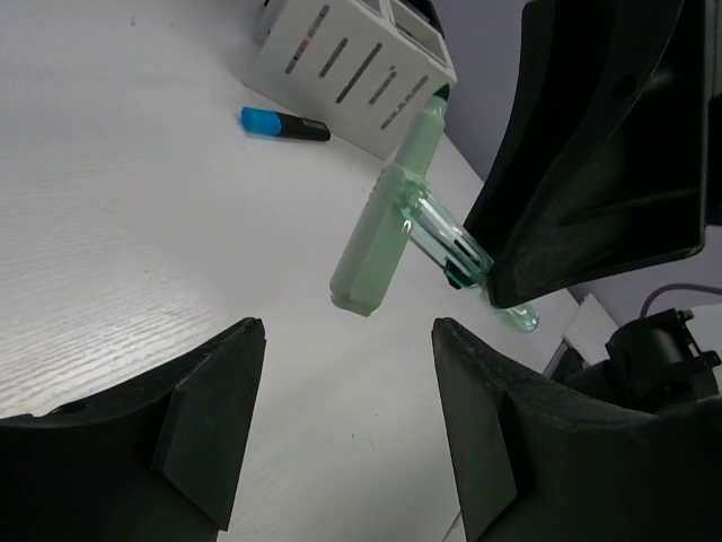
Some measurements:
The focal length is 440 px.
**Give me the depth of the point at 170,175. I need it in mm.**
approx. 329 millimeters

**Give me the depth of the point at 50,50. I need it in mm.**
approx. 324 millimeters

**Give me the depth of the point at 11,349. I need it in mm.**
approx. 211 millimeters

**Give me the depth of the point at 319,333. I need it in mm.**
approx. 336 millimeters

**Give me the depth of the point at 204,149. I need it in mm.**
approx. 366 millimeters

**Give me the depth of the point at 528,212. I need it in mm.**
approx. 151 millimeters

